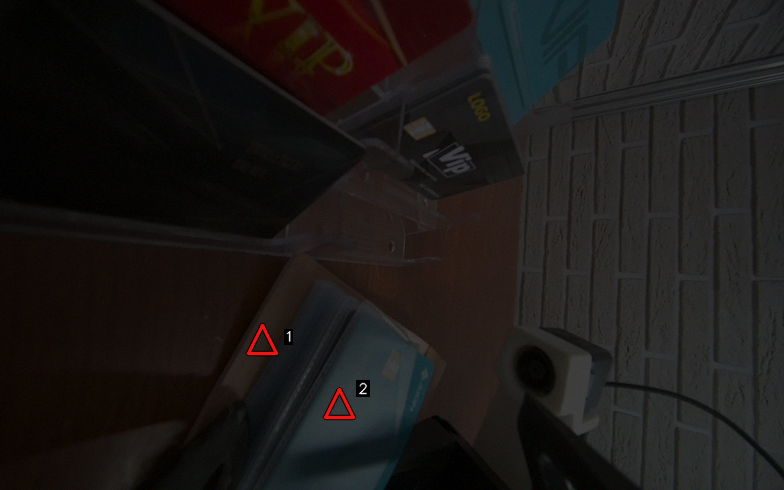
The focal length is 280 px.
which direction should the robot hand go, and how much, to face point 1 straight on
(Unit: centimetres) Left by 4.4 centimeters; up by 1.6 centimeters.
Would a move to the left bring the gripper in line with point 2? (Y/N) Y.
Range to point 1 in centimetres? 10.2 centimeters.
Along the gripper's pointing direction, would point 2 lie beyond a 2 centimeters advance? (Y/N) N.
